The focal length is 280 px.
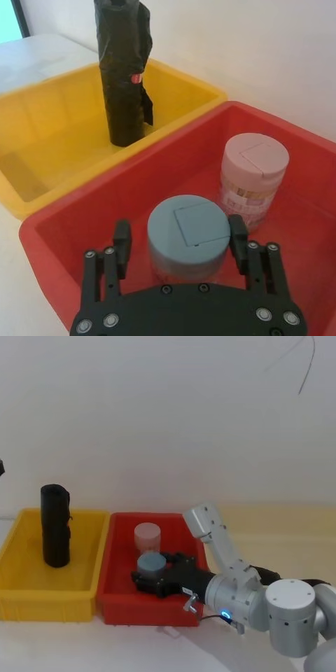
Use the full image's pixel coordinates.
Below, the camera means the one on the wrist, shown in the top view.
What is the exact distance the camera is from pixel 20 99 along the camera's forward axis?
309 mm

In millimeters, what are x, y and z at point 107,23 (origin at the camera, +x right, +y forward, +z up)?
(-54, 243, 129)

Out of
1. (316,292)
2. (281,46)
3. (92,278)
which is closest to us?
(92,278)

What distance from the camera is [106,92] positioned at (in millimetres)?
299

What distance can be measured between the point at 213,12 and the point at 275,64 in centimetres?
10.6

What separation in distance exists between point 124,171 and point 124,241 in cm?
7.0

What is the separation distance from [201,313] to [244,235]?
0.224 ft

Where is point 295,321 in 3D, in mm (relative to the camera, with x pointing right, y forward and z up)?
(46, 97, -55)

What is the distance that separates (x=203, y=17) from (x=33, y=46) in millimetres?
401

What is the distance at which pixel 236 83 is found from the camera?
0.374 metres

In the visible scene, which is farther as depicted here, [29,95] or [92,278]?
[29,95]

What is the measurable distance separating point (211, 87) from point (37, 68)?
0.357 m

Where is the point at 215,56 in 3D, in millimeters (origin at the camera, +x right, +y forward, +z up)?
(65, 379, 155)

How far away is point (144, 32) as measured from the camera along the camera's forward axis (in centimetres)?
26.0

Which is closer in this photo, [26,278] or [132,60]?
[26,278]

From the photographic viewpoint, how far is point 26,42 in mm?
594

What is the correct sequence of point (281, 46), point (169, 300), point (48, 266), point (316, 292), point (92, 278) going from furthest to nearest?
point (281, 46) → point (316, 292) → point (48, 266) → point (92, 278) → point (169, 300)

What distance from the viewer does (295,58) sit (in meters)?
0.306

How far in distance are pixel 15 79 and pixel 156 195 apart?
1.219ft

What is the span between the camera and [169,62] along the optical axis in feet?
1.449

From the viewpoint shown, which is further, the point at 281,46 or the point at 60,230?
the point at 281,46

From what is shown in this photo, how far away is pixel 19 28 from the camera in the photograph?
0.733 metres

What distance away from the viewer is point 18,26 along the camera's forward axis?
0.733m
